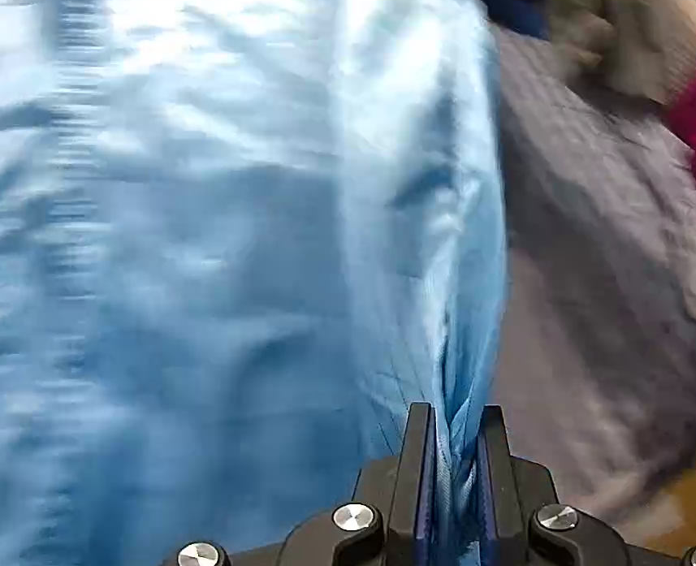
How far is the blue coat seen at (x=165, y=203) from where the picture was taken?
21 cm
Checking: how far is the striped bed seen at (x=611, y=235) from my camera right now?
29 cm
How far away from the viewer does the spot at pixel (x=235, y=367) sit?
17 cm
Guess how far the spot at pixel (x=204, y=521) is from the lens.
14 cm
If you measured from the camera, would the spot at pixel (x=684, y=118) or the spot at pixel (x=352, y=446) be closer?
The spot at pixel (x=352, y=446)
